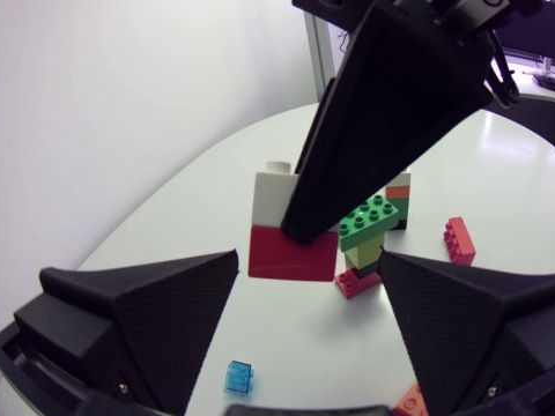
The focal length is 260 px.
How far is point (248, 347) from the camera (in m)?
0.244
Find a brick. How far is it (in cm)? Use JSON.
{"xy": [289, 260], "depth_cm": 9.1}
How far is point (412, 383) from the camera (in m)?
0.183
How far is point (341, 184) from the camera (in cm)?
8.4
